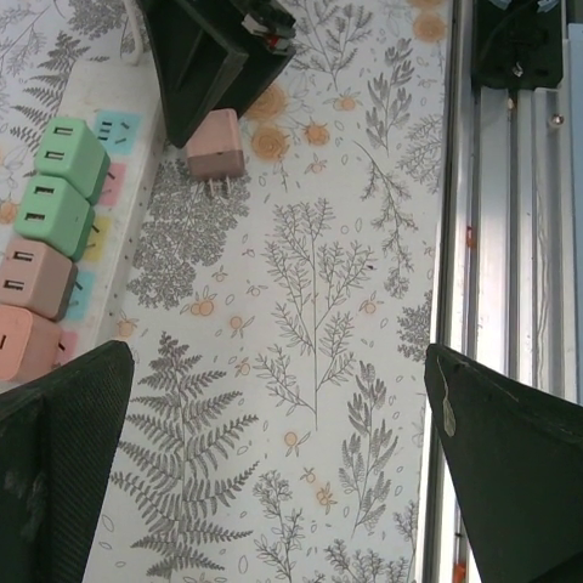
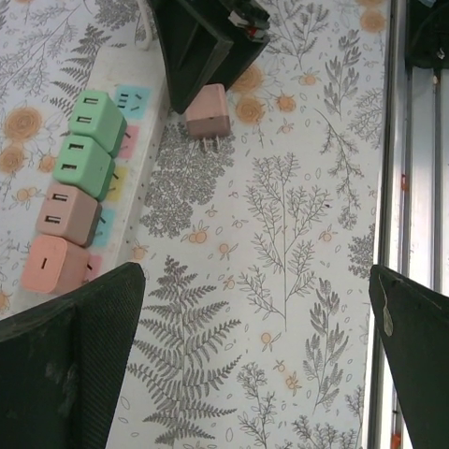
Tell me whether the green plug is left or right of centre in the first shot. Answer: left
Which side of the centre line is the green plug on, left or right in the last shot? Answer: left
